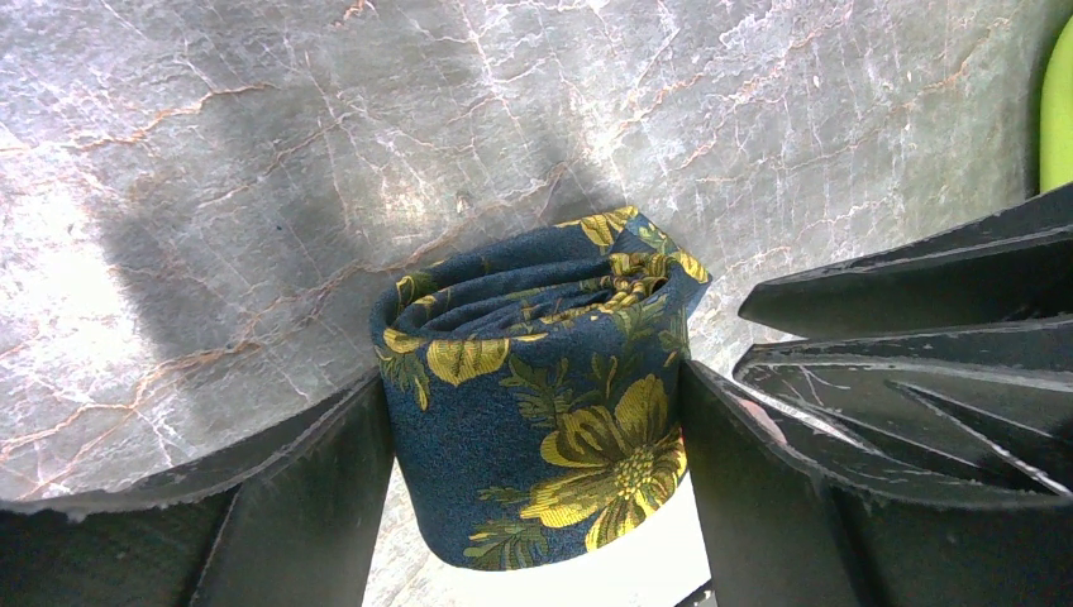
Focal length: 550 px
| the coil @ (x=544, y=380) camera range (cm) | 11 |
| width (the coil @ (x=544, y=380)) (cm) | 7 |
